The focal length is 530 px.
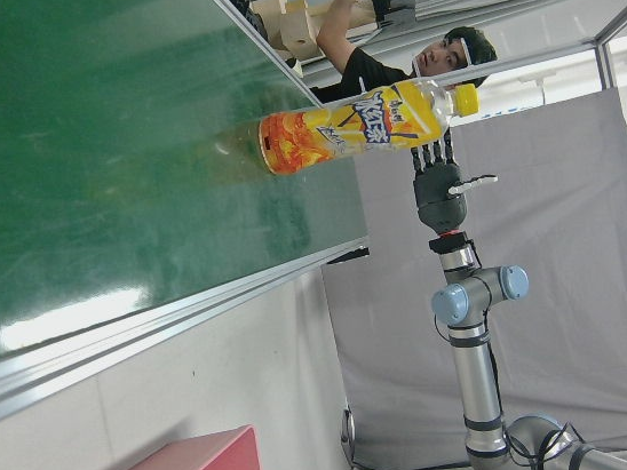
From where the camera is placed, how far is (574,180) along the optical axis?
1492 mm

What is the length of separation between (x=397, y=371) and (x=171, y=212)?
1.440 meters

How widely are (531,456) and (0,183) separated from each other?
120.2cm

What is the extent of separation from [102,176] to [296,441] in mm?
985

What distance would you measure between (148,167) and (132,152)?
1.6 cm

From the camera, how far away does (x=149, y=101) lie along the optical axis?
12.31 inches

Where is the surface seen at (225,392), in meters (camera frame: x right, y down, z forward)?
(-0.137, 0.247, 0.827)

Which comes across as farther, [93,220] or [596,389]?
[596,389]

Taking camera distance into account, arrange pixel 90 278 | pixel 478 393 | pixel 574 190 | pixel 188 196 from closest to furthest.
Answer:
pixel 90 278, pixel 188 196, pixel 478 393, pixel 574 190

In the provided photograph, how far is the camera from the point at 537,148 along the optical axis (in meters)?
1.506

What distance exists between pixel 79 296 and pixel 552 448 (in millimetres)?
1165

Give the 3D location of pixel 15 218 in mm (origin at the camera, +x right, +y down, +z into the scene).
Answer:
(-110, -6, 192)

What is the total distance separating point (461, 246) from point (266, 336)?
0.483m

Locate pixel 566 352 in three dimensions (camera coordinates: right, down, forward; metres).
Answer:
(0.719, 0.335, 1.519)

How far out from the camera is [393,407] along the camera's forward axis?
164.8 centimetres

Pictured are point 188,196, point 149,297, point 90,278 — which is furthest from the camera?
point 188,196

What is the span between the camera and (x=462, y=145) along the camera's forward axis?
155.0cm

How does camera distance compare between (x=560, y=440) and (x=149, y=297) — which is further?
(x=560, y=440)

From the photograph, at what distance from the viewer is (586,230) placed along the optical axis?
1492mm

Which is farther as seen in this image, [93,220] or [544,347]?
[544,347]

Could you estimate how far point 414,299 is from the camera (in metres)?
1.626

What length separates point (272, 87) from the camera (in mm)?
628

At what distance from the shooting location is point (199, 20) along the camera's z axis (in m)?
0.425
